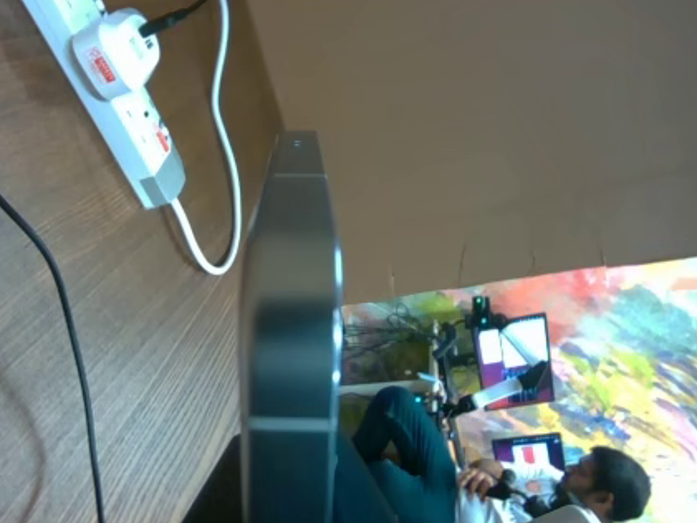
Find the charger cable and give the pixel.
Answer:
(65, 305)

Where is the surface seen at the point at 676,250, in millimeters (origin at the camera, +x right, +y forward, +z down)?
(505, 890, -16)

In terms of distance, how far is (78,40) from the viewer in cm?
34.3

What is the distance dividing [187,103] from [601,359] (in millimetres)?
2747

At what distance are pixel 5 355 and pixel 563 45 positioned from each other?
2.516ft

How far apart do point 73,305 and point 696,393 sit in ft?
10.425

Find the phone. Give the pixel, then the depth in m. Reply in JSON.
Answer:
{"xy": [292, 336], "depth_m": 0.055}

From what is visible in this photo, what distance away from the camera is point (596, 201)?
2.840ft

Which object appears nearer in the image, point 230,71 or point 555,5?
point 230,71

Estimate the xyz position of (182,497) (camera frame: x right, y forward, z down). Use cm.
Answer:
(-14.3, 44.4, 20.4)

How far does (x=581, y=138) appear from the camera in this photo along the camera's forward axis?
0.824 m

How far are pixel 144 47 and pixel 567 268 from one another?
76.1 centimetres

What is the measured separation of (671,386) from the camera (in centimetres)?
282.2

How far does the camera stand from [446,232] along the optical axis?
91.1 centimetres

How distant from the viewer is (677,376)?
2.799 meters

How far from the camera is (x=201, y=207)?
546 mm

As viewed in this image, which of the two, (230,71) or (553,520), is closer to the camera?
(553,520)

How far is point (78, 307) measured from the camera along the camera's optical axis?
13.92 inches
